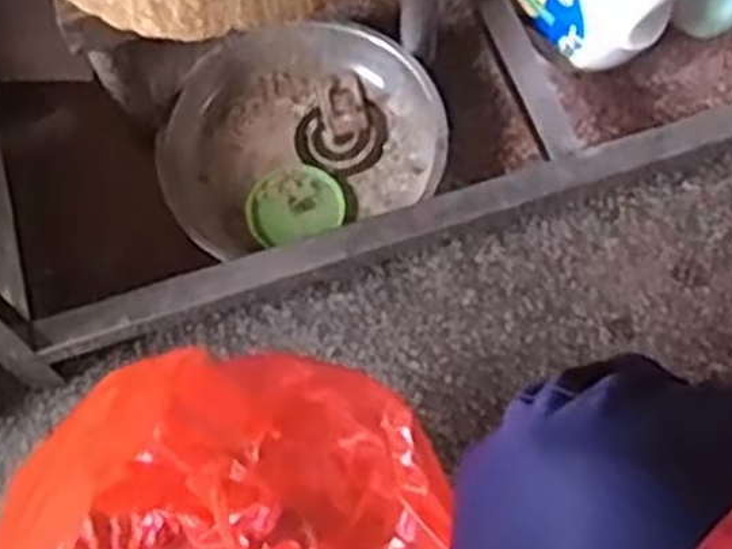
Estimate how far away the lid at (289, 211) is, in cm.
75.8
